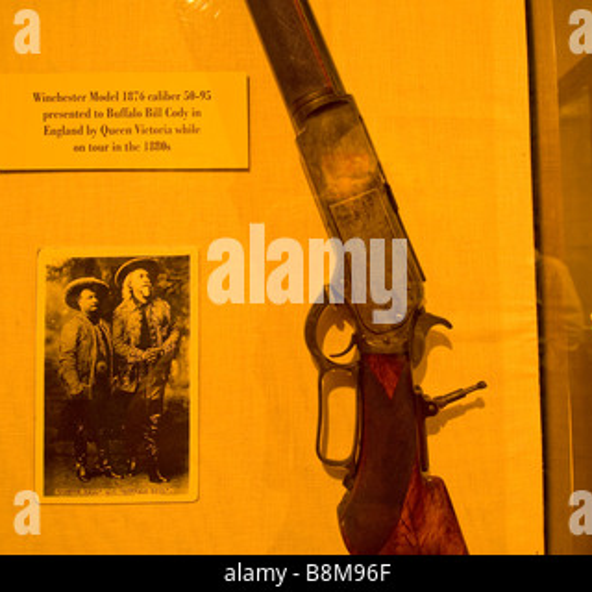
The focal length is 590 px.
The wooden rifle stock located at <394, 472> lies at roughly 48 centimeters from the camera.
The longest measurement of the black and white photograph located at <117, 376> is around 21 centimeters.
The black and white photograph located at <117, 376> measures 13 centimeters across.
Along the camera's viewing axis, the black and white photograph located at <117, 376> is 50 centimeters out.
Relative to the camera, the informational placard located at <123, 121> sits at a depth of 50 centimeters.
